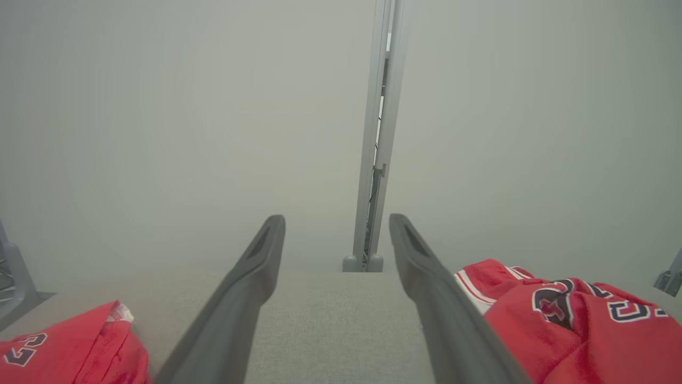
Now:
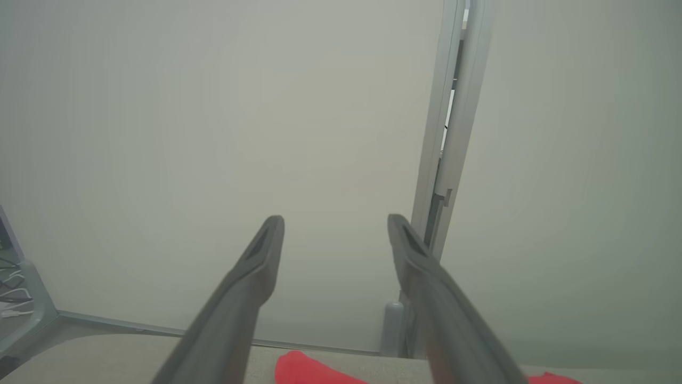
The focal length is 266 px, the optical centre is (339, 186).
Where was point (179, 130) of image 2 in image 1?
[176, 119]
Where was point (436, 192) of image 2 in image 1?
[376, 167]
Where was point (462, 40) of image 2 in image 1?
[387, 59]
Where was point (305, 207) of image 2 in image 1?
[278, 180]
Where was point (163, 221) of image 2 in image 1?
[156, 196]
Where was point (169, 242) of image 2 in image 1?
[160, 215]
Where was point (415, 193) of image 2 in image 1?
[360, 167]
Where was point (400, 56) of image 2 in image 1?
[346, 69]
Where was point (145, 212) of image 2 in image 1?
[140, 189]
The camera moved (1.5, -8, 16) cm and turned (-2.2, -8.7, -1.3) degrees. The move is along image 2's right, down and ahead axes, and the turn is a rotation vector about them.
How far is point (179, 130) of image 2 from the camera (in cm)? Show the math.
In image 1: (176, 119)
Lens distortion: small
Corrected for the turn = (176, 119) rotated by (2.2, 8.7, 1.3) degrees = (227, 110)
Shift in x = 227 - 179 = 48 px
Pixels from centre = 227 - 339 = -112 px
Depth = (focal length * move right - pixels from centre * move ahead) / shift = (266 * 1.5 - (-112) * 16) / 48 = (399 - (-1792)) / 48 = 2191 / 48 = 45.6 cm
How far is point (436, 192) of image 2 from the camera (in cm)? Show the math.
In image 1: (376, 167)
Lens distortion: small
Corrected for the turn = (376, 167) rotated by (2.2, 8.7, 1.3) degrees = (419, 157)
Shift in y = 157 - 192 = -35 px
Pixels from centre = 157 - 186 = -29 px
Depth = (focal length * move down - pixels from centre * move ahead) / shift = (266 * (-8) - (-29) * 16) / (-35) = (-2128 - (-464)) / (-35) = -1664 / (-35) = 47.5 cm
